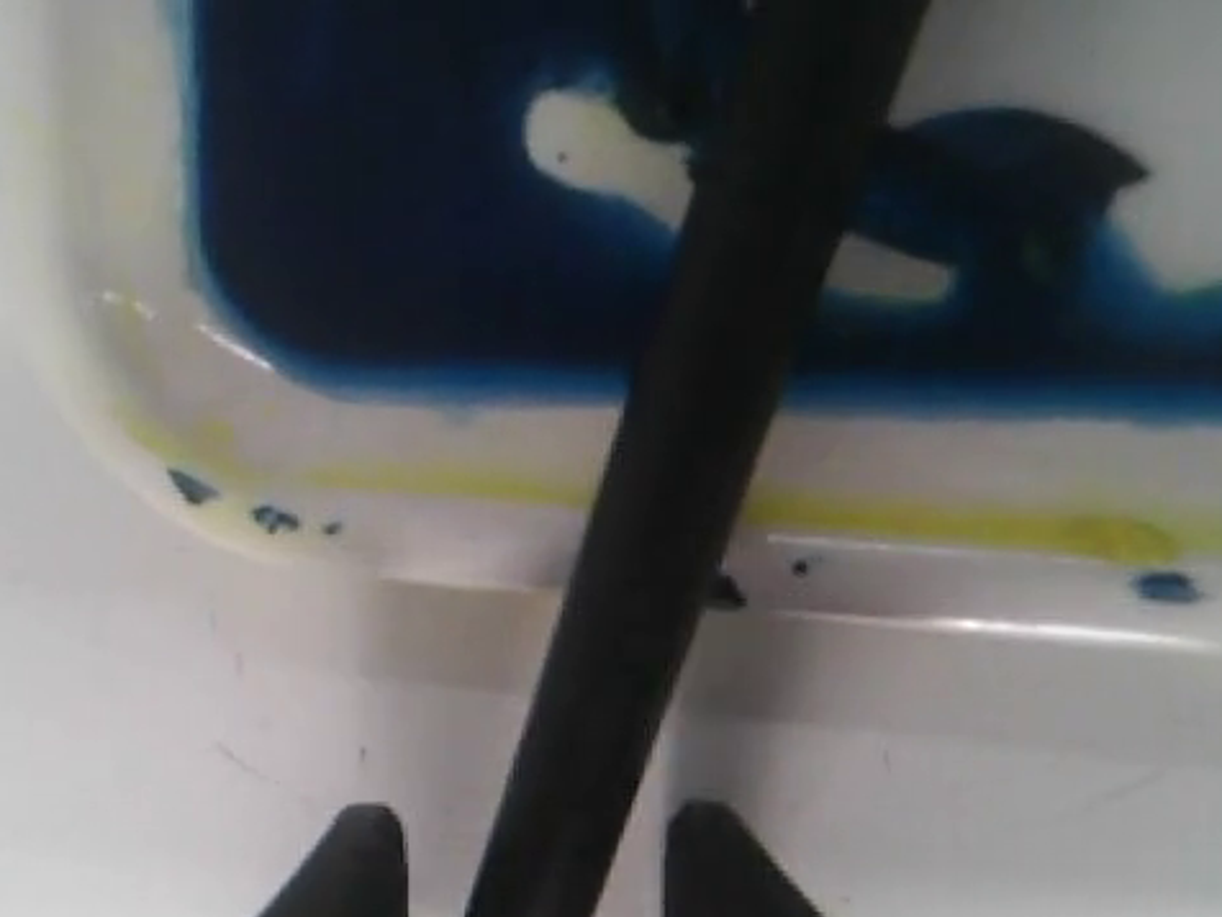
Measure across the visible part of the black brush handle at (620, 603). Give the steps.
Actual size ~ 1.1 cm
Edges: (570, 585), (693, 629)
Size in pixels = sqrt((693 - 570)**2 + (629 - 585)**2) = 131 px
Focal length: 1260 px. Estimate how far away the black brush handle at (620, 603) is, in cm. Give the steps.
Depth = focal length * actual size / size in pixels = 1260 * 1.1 / 131 = 10.6 cm
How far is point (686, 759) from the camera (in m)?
0.127
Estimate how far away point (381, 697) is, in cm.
13.5
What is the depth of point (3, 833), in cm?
15.4
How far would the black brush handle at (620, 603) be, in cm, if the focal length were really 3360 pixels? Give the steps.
Depth = focal length * actual size / size in pixels = 3360 * 1.1 / 131 = 28.2 cm
